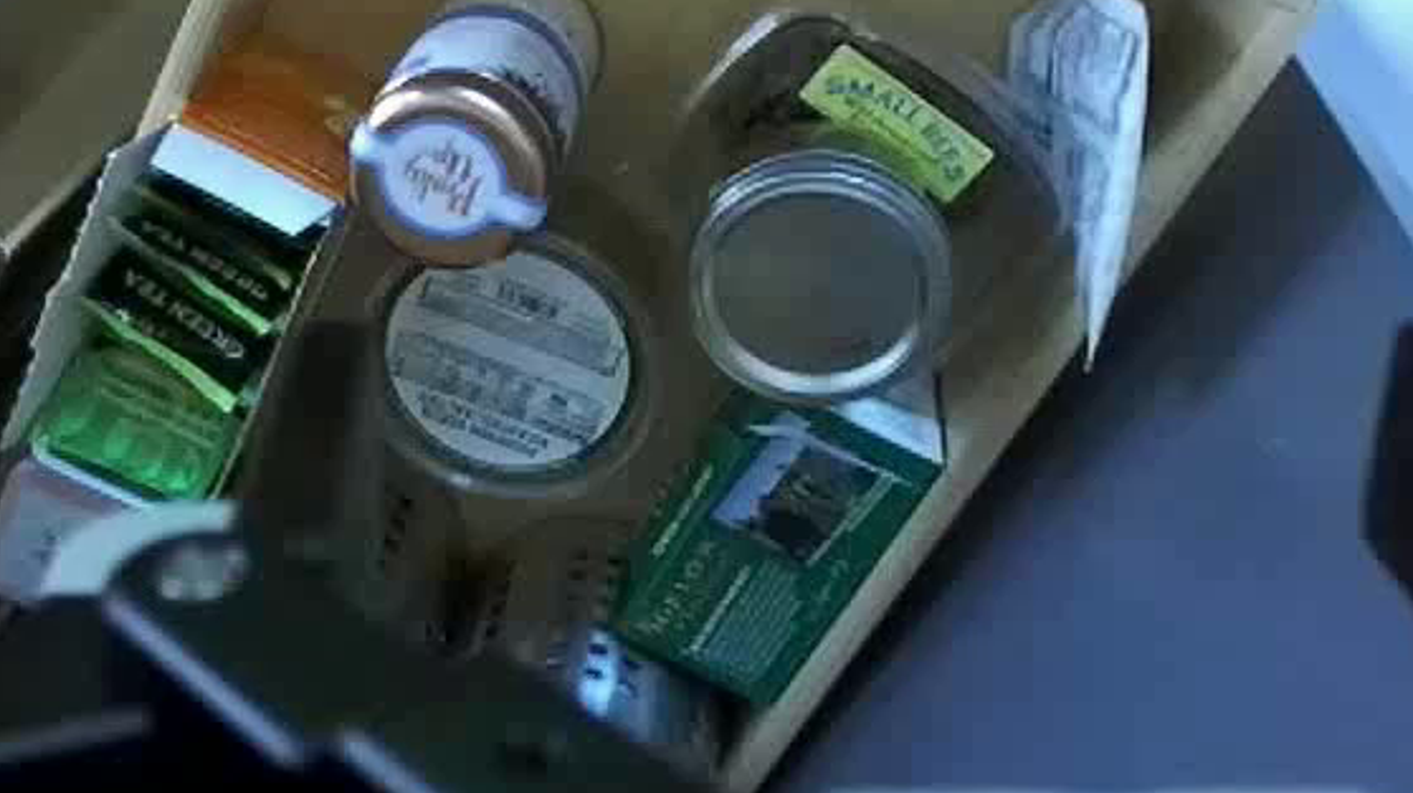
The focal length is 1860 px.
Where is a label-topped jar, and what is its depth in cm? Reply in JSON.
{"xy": [477, 110], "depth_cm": 58.8}
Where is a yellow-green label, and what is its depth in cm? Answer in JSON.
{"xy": [862, 97], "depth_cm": 64.2}
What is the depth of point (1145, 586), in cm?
57.4
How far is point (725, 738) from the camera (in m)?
0.754
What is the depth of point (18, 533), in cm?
69.3
